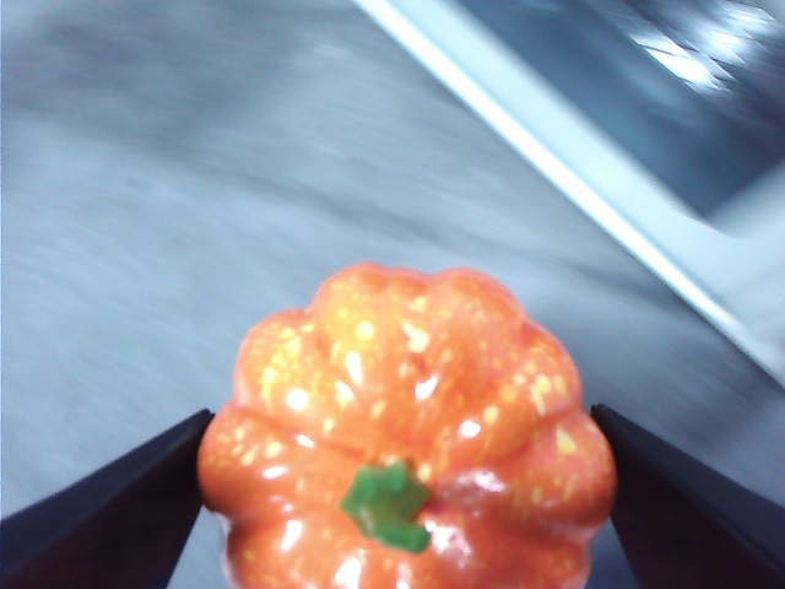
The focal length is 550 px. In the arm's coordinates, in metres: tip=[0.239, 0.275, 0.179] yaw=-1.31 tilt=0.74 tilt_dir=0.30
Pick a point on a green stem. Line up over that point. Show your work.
Green stem: pixel (388, 503)
Going straight down, the gripper lands at: (406, 425)
Offset right in the picture ≈ -0.002 m
Offset up in the picture ≈ -0.017 m
Picture right, in the arm's axes = (cos(yaw), sin(yaw)) = (cos(-1.31), sin(-1.31)) = (0.258, -0.966)
Picture up, in the arm's axes = (-sin(yaw), cos(yaw)) = (0.966, 0.258)
Move = offset right · picture right + offset up · picture up = -0.002 · (0.258, -0.966) + (-0.017) · (0.966, 0.258) = (-0.017, -0.002) m
Goal = tip + move = (0.239, 0.275) + (-0.017, -0.002) = (0.222, 0.273) m
Distance to move = √((-0.017)² + (-0.002)²) = 0.017 m
Lined up before the move (within 0.02 m)? 0.017 < 0.02, so yes
